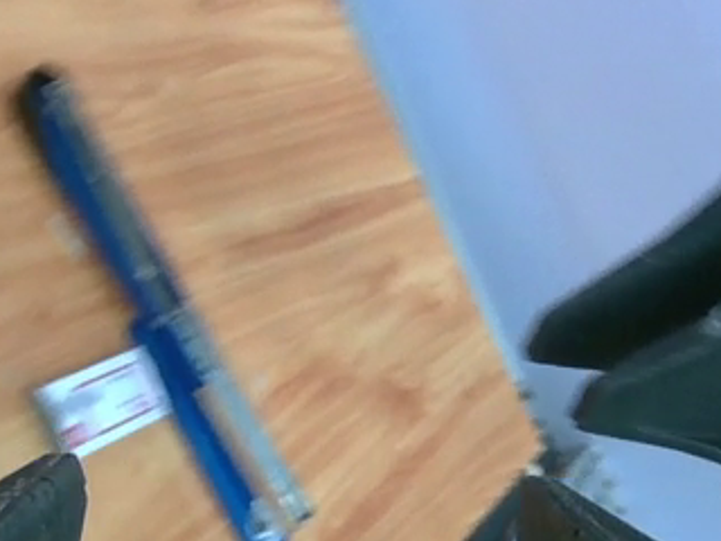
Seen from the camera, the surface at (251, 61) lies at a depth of 25.5 inches.
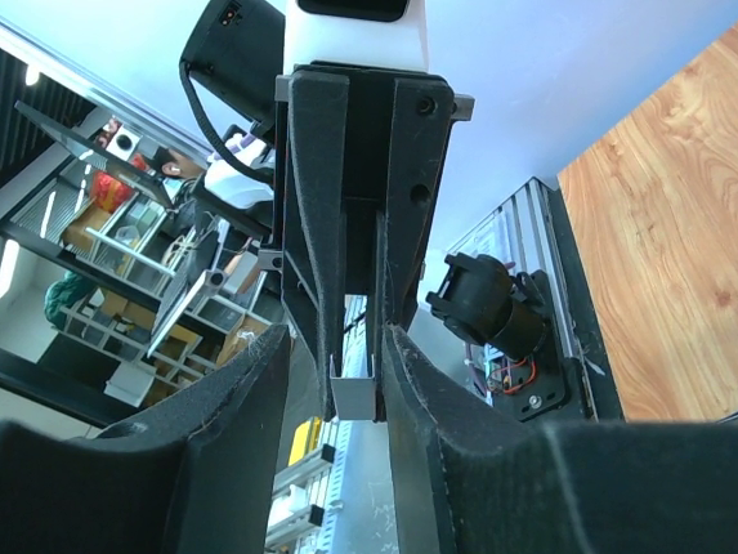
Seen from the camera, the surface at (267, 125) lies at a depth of 11.0 inches.
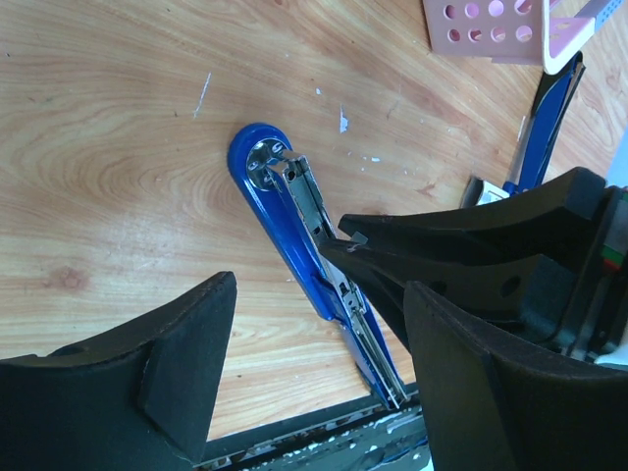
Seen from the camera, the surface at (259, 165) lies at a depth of 8.0 inches.
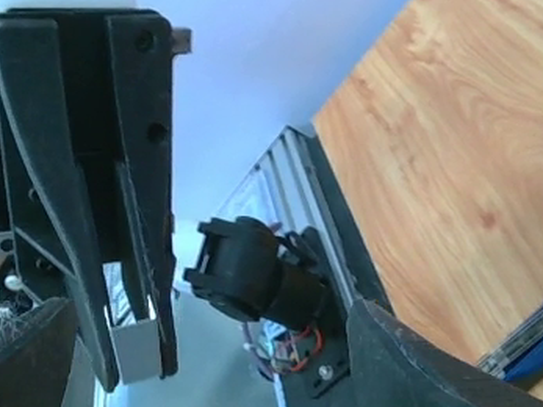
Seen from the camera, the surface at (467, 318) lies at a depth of 19.0 inches.
